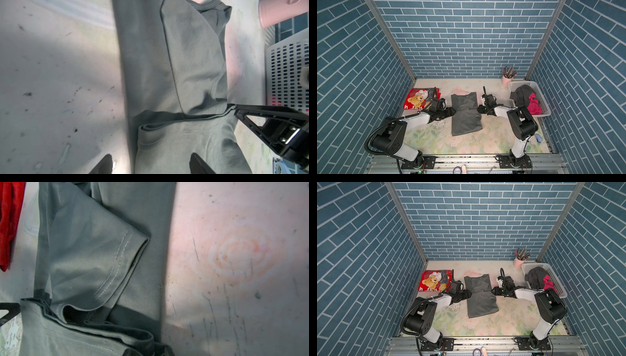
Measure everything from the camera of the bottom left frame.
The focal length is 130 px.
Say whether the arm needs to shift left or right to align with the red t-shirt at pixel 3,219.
Left.
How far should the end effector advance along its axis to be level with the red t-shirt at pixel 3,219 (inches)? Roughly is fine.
9 in.
